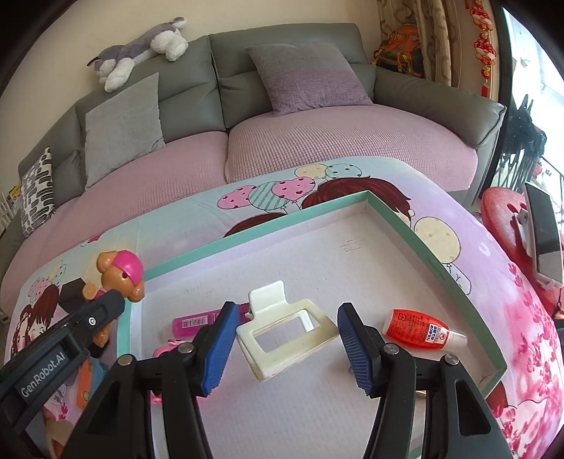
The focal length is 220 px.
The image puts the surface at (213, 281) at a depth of 8.3 inches.
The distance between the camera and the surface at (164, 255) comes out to 9.8 inches.
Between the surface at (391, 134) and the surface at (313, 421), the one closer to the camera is the surface at (313, 421).
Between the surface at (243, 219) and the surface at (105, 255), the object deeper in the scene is the surface at (243, 219).
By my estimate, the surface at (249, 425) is 4.7 inches from the camera.
